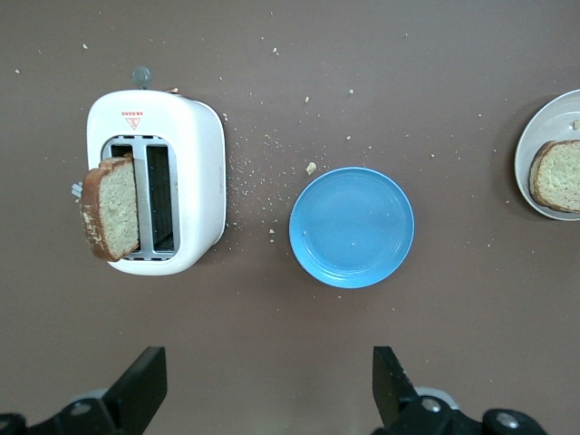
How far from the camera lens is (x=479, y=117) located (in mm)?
537

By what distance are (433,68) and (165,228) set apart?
454mm

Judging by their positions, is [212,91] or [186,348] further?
[186,348]

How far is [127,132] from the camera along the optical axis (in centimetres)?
39.4

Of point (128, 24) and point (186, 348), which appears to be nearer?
point (128, 24)

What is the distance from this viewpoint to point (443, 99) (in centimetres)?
53.3

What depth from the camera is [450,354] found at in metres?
0.63

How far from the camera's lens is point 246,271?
1.964 ft

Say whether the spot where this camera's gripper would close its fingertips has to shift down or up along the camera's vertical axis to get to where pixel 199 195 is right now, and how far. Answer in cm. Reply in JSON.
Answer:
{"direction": "up", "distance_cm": 9.4}

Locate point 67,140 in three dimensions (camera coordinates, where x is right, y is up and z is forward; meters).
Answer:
(-0.360, 0.129, 0.555)

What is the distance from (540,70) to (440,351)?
482 millimetres

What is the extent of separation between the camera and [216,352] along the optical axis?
63.3 cm

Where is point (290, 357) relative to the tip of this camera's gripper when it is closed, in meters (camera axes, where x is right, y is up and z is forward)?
(0.006, -0.183, 0.468)

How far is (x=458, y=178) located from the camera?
1.831 feet

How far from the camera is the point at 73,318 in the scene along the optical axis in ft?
2.04

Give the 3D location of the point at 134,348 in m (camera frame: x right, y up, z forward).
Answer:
(-0.288, -0.231, 0.634)

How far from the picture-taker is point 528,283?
59.4 cm

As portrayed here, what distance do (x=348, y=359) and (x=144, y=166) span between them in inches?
18.57

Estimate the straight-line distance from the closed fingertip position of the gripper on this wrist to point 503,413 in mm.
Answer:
97

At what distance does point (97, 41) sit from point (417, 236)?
1.917 ft

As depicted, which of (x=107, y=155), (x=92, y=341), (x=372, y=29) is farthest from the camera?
(x=92, y=341)

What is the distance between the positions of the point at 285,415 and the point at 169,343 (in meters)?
0.26

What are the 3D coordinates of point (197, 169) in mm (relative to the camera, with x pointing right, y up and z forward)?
(-113, 61, 415)

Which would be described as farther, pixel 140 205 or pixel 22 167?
pixel 22 167

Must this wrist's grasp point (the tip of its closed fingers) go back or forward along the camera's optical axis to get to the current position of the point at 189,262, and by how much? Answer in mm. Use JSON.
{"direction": "forward", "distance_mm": 270}

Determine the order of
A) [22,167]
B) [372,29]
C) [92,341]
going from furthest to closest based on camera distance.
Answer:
[92,341] → [22,167] → [372,29]

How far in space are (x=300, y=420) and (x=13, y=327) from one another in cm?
55.3
